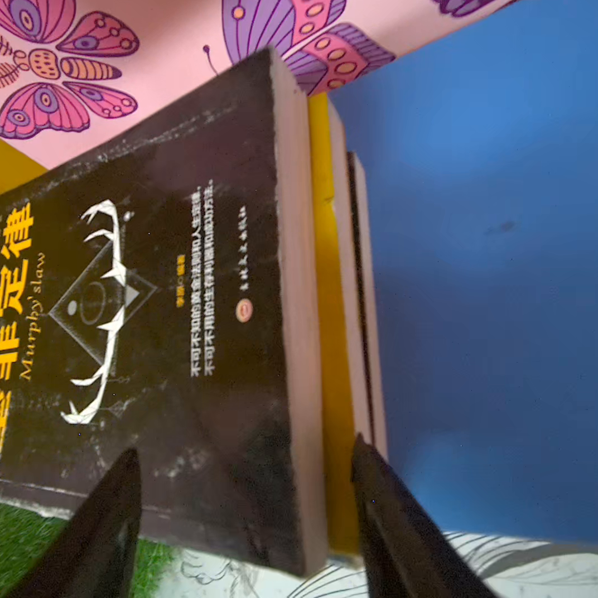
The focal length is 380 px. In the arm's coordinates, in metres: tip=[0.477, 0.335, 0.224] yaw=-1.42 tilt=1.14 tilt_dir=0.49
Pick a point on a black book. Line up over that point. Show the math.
Black book: pixel (138, 308)
Going straight down, the gripper lands at: (255, 471)
Gap right in the picture ~ -0.045 m
Gap up in the picture ~ 0.051 m
Picture right, in the arm's axes = (cos(yaw), sin(yaw)) = (cos(-1.42), sin(-1.42)) = (0.150, -0.989)
Picture up, in the arm's axes = (-sin(yaw), cos(yaw)) = (0.989, 0.150)
Move = gap right * picture right + gap up * picture up = -0.045 * (0.150, -0.989) + 0.051 * (0.989, 0.150) = (0.044, 0.052) m
New position = tip + move = (0.477, 0.335) + (0.044, 0.052) = (0.521, 0.387) m
Length of the move = sqrt(0.044**2 + 0.052**2) = 0.068 m
Already lined up (within 0.02 m)? 0.068 >= 0.02, so no
